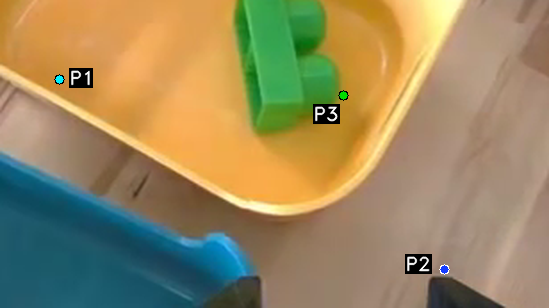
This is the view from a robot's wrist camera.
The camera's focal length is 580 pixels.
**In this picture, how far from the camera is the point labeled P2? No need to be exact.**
About 26 cm.

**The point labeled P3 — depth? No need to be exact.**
About 29 cm.

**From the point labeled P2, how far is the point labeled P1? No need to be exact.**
About 21 cm.

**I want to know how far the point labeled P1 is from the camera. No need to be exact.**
About 29 cm.

